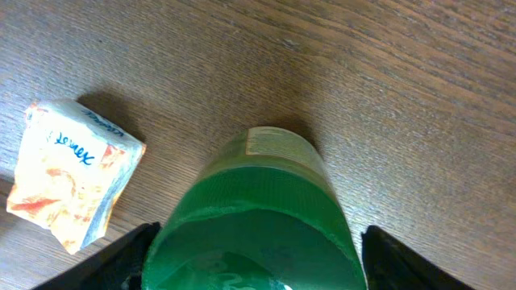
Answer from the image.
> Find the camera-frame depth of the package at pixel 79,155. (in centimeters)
13.2
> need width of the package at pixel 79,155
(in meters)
0.056
